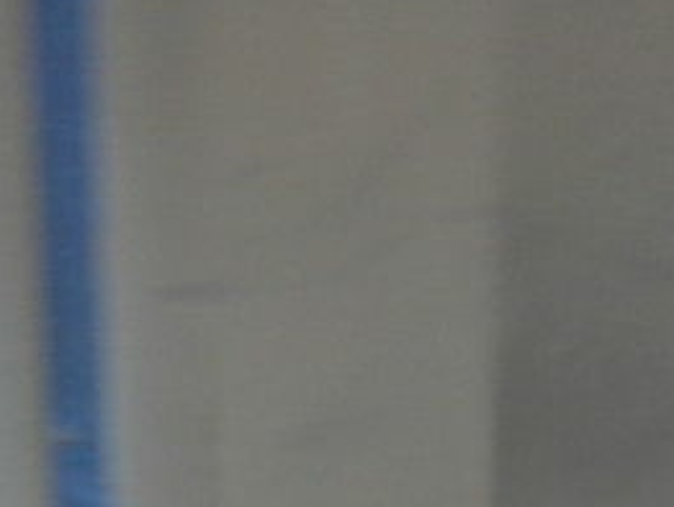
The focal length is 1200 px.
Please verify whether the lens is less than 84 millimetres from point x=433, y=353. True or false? false
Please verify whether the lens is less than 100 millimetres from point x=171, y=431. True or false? false
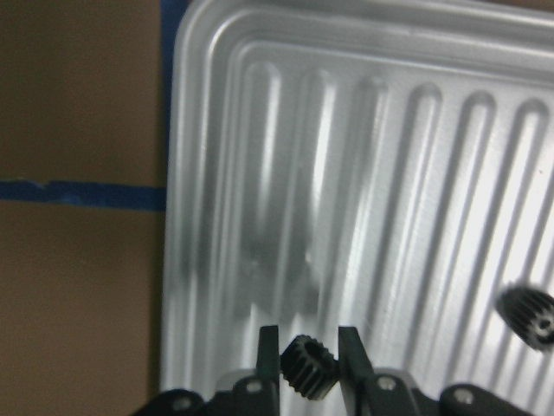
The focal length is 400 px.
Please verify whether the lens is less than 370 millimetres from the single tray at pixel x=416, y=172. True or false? true
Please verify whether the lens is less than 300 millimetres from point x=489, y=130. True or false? true
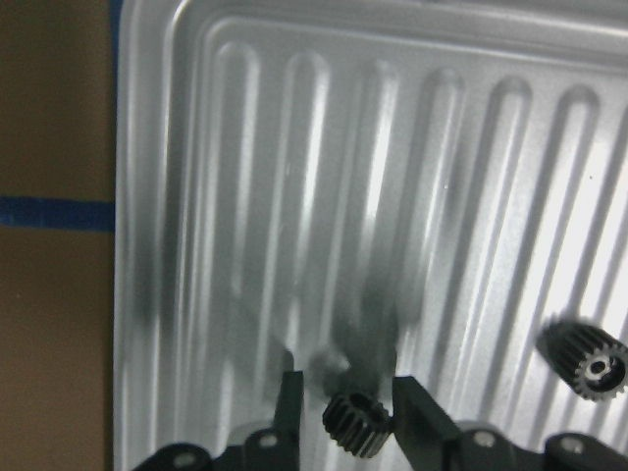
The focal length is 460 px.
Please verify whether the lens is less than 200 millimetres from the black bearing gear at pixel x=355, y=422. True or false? true
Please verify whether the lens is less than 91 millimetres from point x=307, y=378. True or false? false
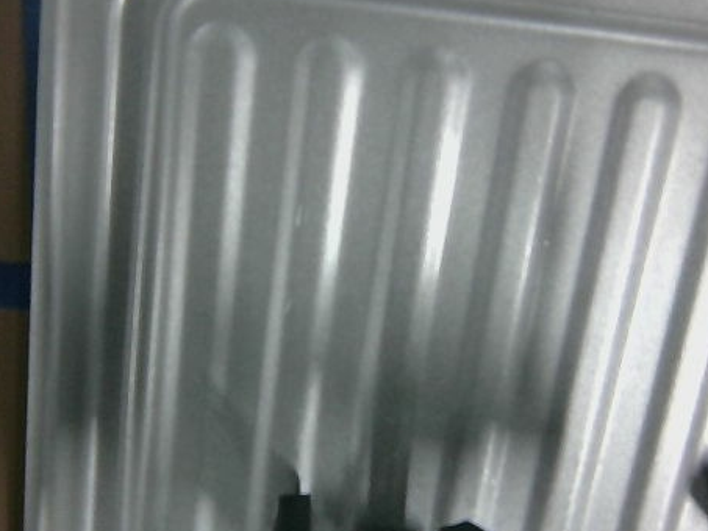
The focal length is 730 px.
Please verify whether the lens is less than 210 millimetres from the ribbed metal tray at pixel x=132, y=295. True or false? true
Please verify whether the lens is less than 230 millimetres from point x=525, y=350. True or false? true
